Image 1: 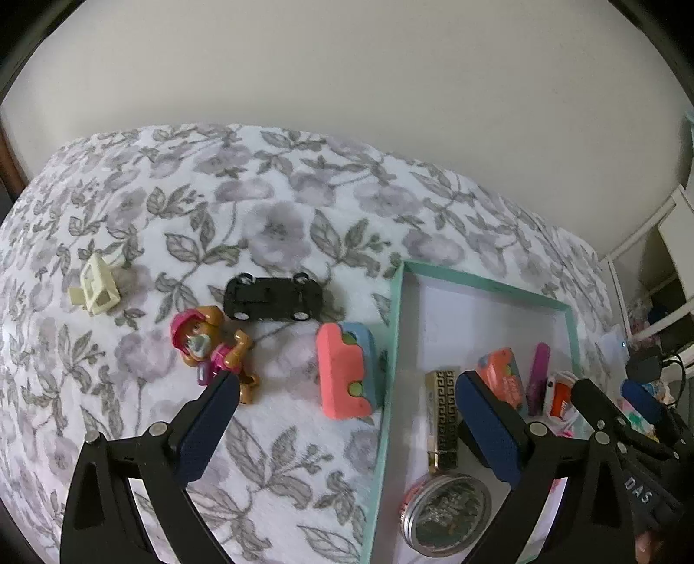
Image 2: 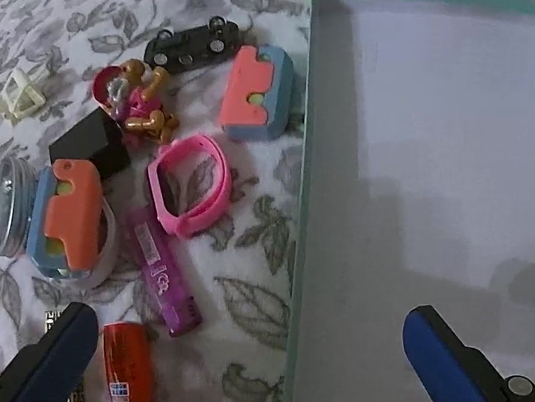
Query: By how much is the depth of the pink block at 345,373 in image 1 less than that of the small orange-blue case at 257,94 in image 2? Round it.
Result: 2 inches
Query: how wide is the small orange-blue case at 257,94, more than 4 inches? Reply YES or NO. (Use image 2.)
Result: NO
